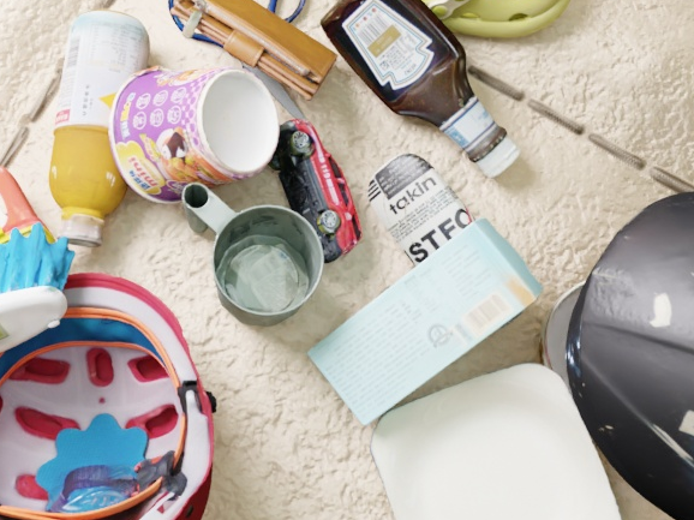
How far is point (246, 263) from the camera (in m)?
0.824
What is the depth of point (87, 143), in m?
0.861
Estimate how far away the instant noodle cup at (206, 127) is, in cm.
85.9
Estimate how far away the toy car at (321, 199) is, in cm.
90.2
